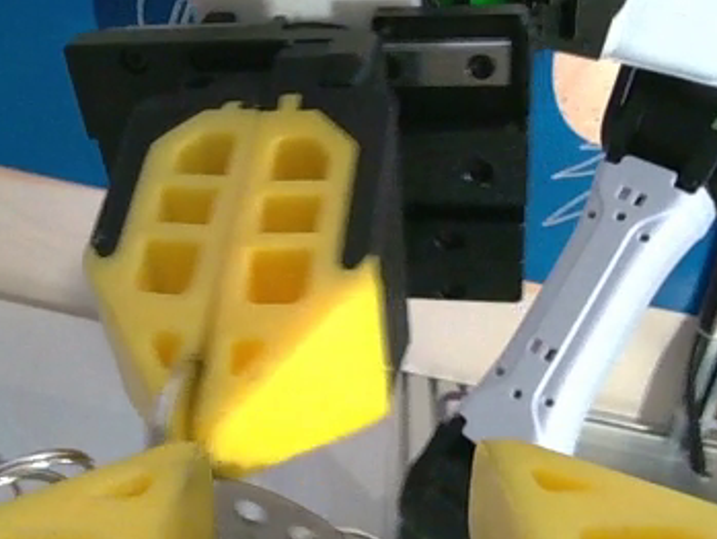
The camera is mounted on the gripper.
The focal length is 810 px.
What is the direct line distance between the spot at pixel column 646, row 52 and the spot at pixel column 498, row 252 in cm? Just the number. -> 21
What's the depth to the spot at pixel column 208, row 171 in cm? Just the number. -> 15
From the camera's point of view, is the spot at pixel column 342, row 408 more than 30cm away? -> nope
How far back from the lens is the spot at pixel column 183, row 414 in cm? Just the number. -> 12
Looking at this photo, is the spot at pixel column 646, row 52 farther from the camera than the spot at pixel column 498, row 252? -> yep
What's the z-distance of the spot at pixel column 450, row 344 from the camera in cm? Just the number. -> 82
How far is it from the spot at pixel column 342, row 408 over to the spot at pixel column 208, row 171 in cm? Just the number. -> 5
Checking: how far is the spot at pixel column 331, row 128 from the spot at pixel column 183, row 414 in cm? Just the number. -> 5
